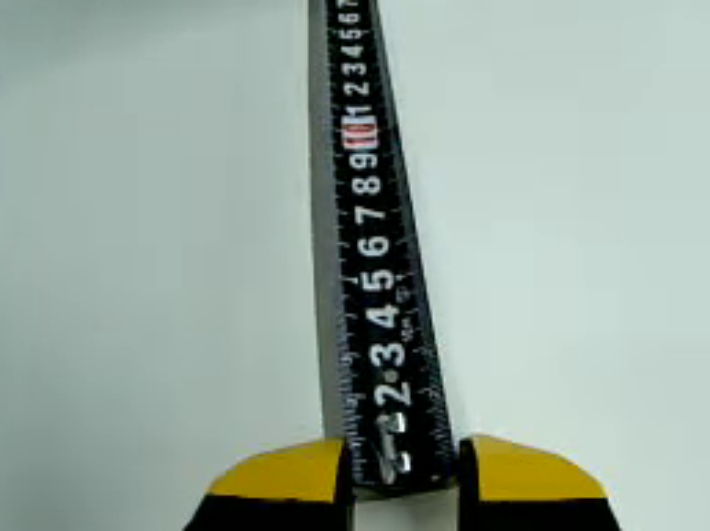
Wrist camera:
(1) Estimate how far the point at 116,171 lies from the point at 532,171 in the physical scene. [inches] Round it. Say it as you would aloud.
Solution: five inches
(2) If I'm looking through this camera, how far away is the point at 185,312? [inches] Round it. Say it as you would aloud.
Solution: six inches
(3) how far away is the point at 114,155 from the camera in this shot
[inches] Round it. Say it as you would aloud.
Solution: seven inches
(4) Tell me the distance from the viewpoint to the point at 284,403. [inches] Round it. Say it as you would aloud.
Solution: six inches
